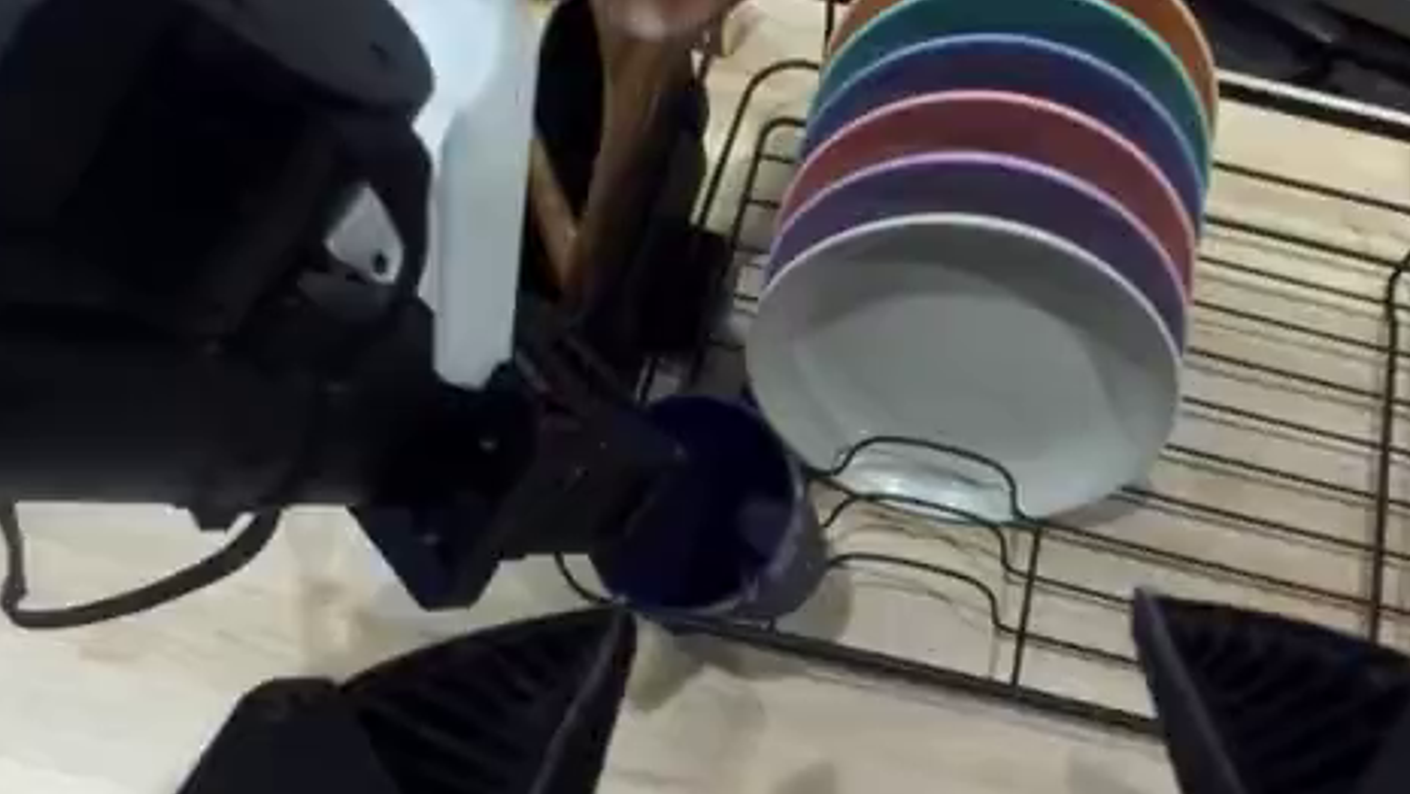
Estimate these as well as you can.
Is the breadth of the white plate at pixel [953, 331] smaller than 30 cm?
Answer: Yes.
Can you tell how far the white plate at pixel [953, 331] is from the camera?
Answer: Approximately 44.8 cm.
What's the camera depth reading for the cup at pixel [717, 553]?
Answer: Approximately 40.2 cm.
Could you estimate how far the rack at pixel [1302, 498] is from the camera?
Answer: Approximately 54.7 cm.
